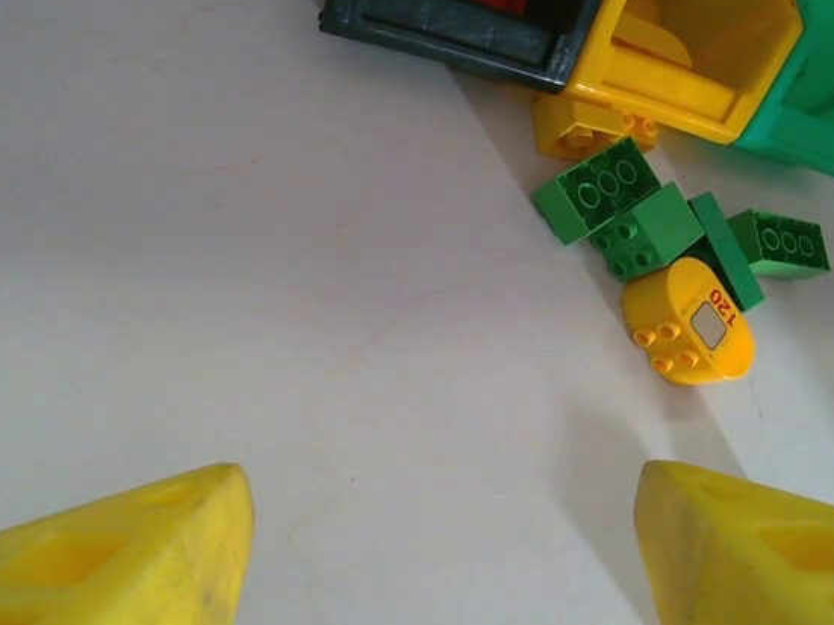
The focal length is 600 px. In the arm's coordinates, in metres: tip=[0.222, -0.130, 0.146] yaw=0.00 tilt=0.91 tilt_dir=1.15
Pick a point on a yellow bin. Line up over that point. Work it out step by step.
Yellow bin: at (706, 0)
Going straight down, the gripper lands at: (266, 494)
Offset right in the image ≈ 0.226 m
Offset up in the image ≈ 0.276 m
Image right, in the arm's axes = (cos(yaw), sin(yaw)) = (cos(0.00), sin(0.00)) = (1.000, 0.000)
Image up, in the arm's axes = (-sin(yaw), cos(yaw)) = (0.000, 1.000)
Move = offset right × image right + offset up × image up = 0.226 × (1.000, 0.000) + 0.276 × (0.000, 1.000) = (0.226, 0.276) m
Goal = tip + move = (0.222, -0.130) + (0.226, 0.276) = (0.448, 0.146) m
Length of the move = √(0.226² + 0.276²) = 0.357 m
Lined up before the move (within 0.02 m)? 0.357 ≥ 0.02, so no
